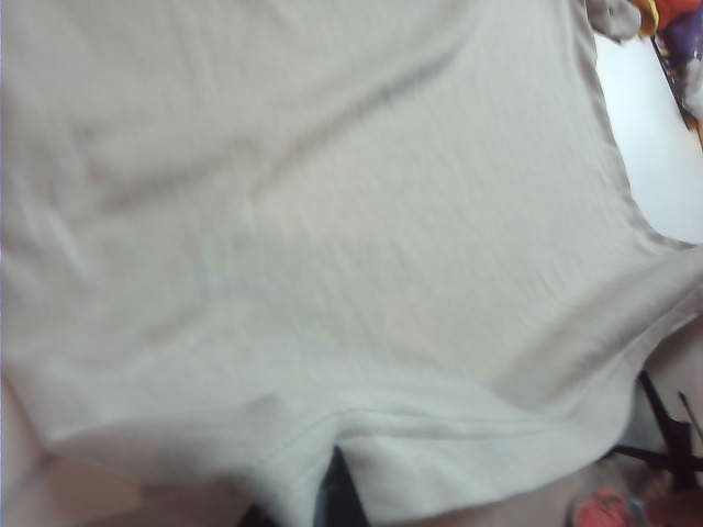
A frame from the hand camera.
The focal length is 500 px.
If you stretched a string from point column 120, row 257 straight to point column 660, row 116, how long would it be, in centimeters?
Approximately 66.2 cm.
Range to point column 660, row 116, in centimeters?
Somewhere near 61.8 cm.
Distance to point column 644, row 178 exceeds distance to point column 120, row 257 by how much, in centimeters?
by 35.7 cm
